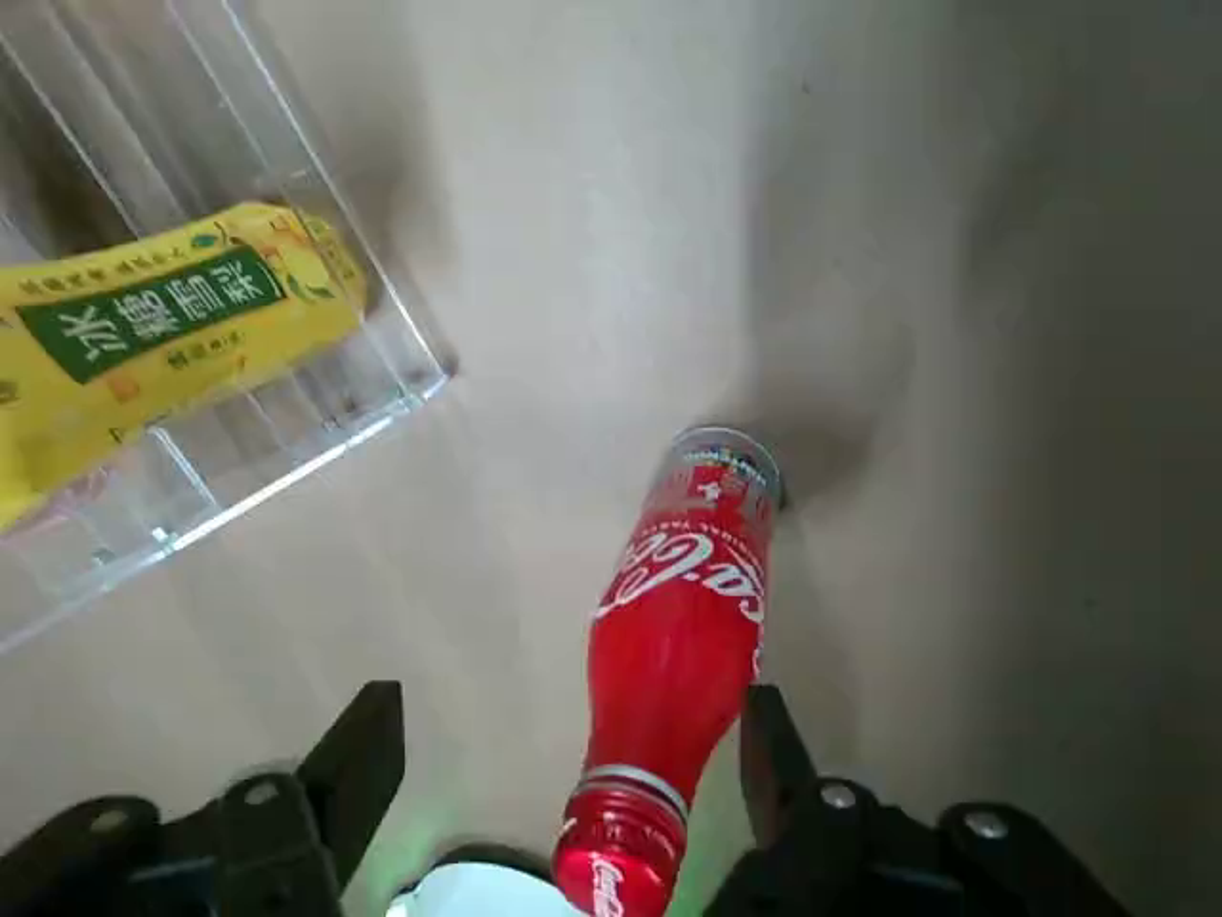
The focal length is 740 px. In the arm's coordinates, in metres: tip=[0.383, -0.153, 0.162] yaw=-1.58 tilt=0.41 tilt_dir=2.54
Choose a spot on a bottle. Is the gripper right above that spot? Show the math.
Bottle: pixel (678, 612)
Where the gripper would land: (697, 410)
Gap right in the picture ≈ 0.012 m, ignoring height (the point only appears left of the landing spot because of the viewpoint)
Gap up in the picture ≈ -0.014 m
Picture right, in the arm's axes = (cos(yaw), sin(yaw)) = (cos(-1.58), sin(-1.58)) = (-0.009, -1.000)
Picture up, in the arm's axes = (-sin(yaw), cos(yaw)) = (1.000, -0.009)
Move = gap right × picture right + gap up × picture up = 0.012 × (-0.009, -1.000) + (-0.014) × (1.000, -0.009) = (-0.014, -0.012) m
Goal = tip + move = (0.383, -0.153) + (-0.014, -0.012) = (0.369, -0.165) m
Distance to move = √((-0.014)² + (-0.012)²) = 0.018 m
Lined up (within 0.02 m)? 0.018 < 0.02, so yes
